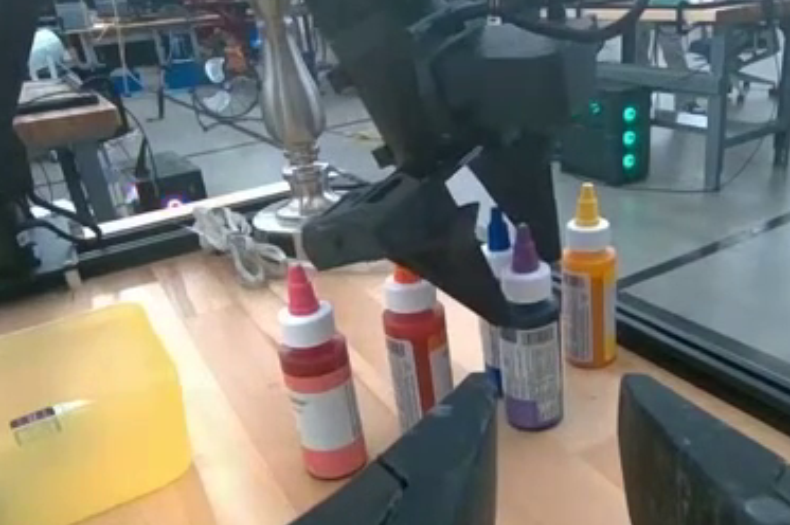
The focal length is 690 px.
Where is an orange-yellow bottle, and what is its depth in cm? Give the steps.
Location: (587, 255)
Edge pixels: (588, 185), (588, 367)
Apparent size = 367 - 185 = 182 px
Physical size ~ 12.1 cm
Depth = focal length * physical size / apparent size = 690 * 12.1 / 182 = 45.9 cm
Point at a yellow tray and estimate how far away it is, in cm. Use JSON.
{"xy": [1, 490], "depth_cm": 32.2}
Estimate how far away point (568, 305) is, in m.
0.45
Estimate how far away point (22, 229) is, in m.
0.66
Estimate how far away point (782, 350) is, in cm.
234.2
